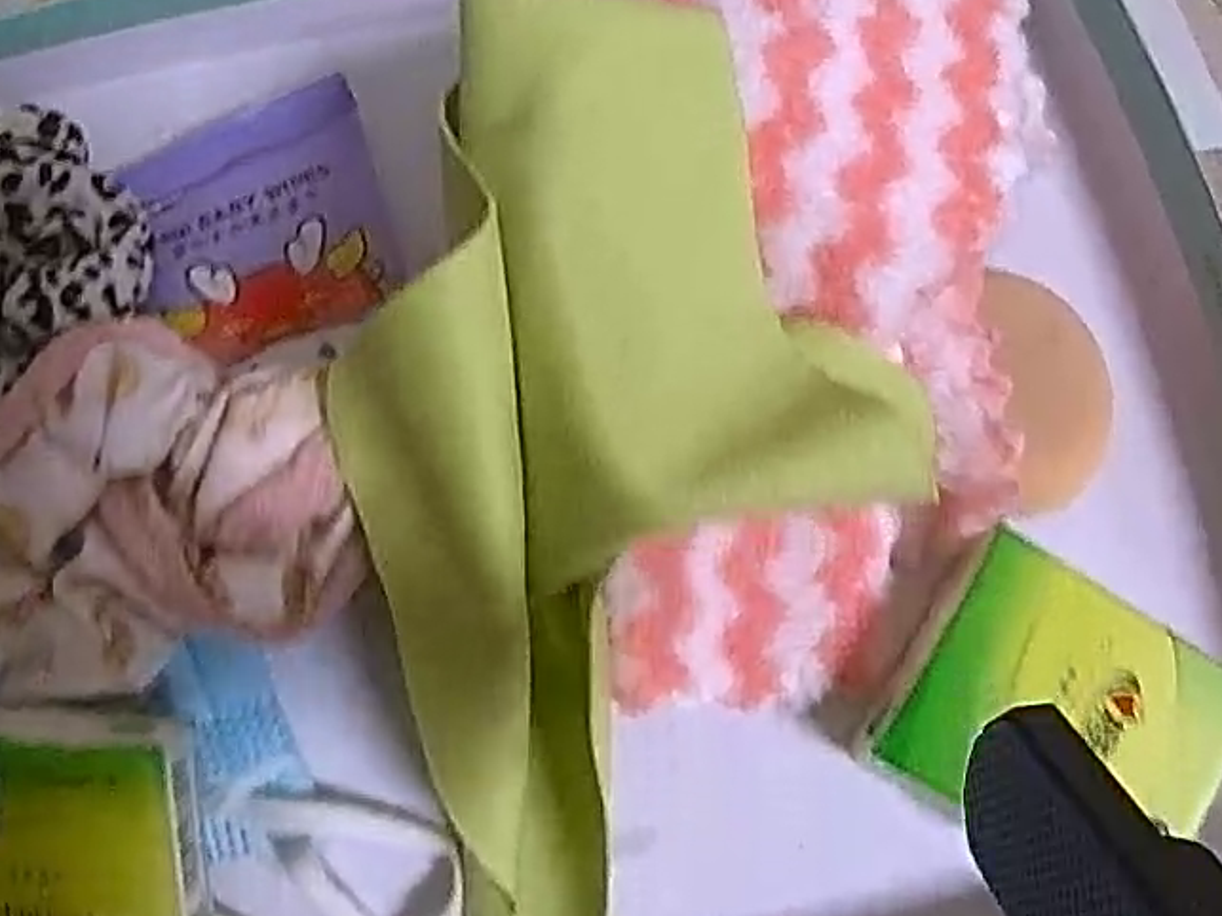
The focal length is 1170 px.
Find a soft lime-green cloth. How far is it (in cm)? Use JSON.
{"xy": [591, 384], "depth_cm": 15.5}
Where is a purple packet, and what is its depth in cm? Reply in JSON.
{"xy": [274, 238], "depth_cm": 23.4}
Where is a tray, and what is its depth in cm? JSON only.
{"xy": [802, 907], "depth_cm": 19.0}
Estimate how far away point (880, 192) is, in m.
0.176
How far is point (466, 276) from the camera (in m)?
0.155
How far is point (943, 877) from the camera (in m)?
0.189
